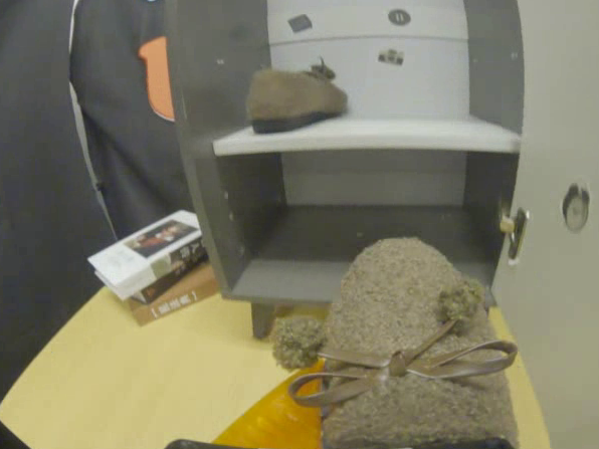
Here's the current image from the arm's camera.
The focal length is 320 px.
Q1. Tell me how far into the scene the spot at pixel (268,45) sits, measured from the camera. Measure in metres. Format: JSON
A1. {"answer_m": 0.50}

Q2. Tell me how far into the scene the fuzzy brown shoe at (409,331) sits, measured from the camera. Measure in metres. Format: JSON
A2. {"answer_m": 0.12}

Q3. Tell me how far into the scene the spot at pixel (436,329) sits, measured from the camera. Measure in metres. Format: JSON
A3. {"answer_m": 0.12}

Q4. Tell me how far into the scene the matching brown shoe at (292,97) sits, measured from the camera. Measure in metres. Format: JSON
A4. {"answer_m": 0.35}

